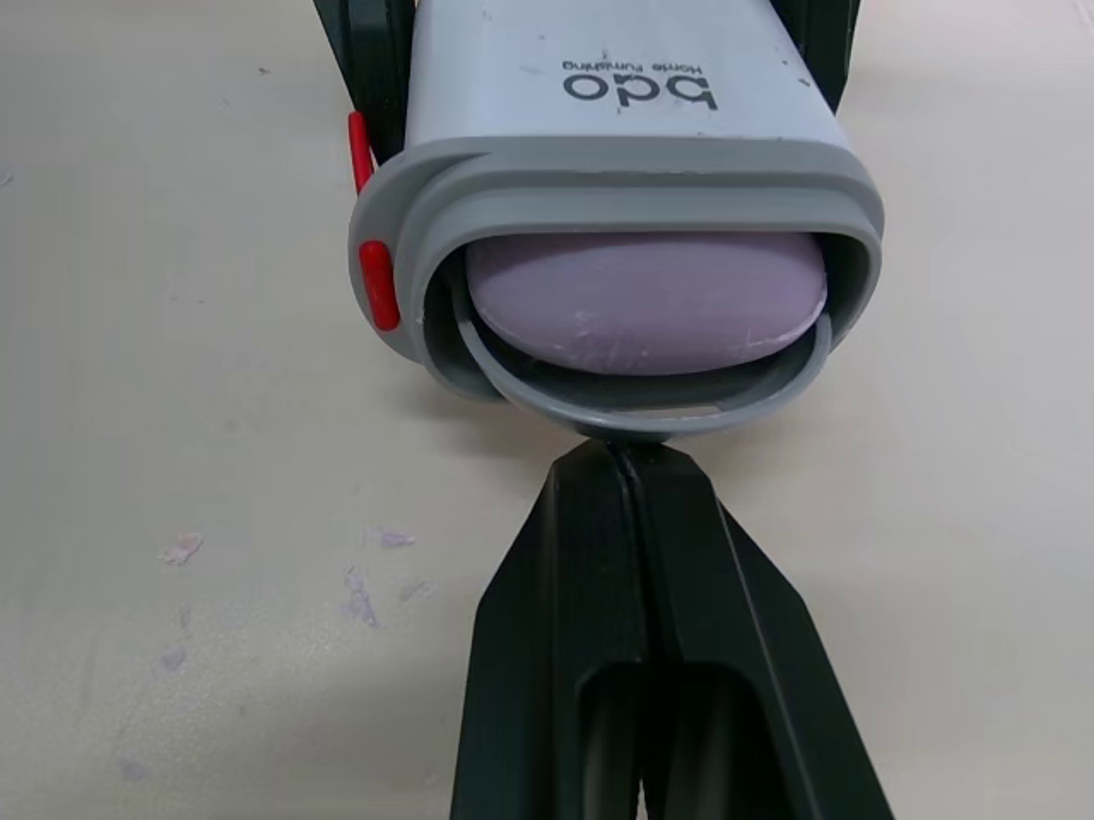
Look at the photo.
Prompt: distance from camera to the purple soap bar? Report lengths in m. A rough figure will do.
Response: 0.08

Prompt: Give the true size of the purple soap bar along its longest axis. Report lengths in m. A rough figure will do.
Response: 0.05

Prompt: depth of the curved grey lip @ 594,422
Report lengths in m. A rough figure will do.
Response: 0.08

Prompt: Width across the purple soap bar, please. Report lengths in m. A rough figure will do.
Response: 0.02

